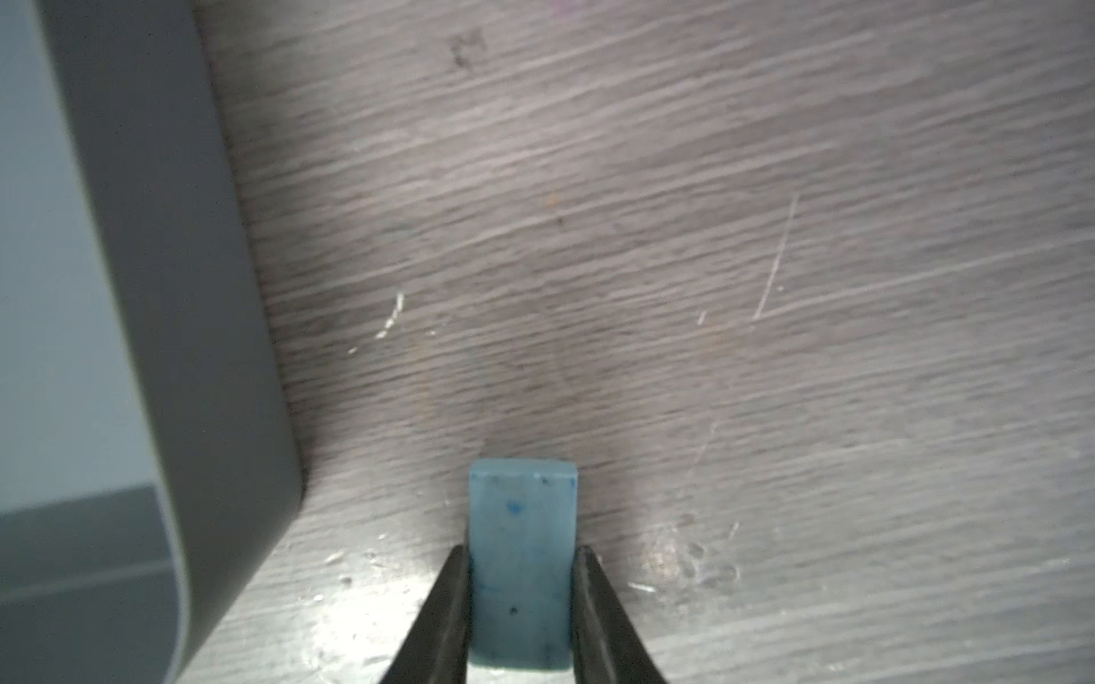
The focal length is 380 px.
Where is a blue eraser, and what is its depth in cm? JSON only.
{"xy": [522, 521], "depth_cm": 8.4}
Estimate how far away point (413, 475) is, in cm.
9.6
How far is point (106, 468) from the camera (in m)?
0.097
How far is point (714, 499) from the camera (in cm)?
9.3
